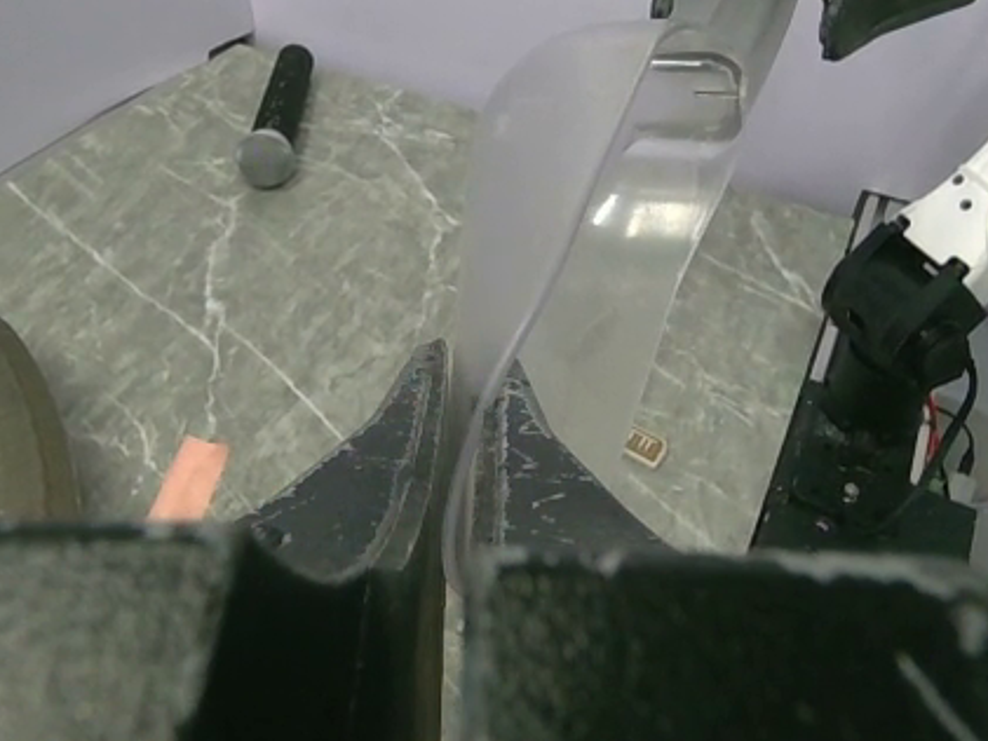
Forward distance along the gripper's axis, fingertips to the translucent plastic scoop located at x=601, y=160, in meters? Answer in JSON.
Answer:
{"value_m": 0.027}
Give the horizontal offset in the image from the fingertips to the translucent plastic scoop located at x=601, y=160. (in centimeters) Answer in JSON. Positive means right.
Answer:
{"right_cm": 2.0}
